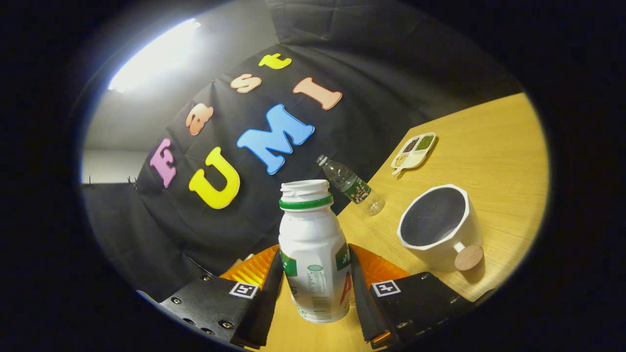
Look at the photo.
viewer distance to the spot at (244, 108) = 79.2cm
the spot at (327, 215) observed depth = 10.8cm
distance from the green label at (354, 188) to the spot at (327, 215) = 28.1cm
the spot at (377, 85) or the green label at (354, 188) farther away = the spot at (377, 85)
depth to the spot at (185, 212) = 72.0cm
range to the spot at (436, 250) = 9.9cm
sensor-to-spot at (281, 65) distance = 78.0cm
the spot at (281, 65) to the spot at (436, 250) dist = 123.3cm
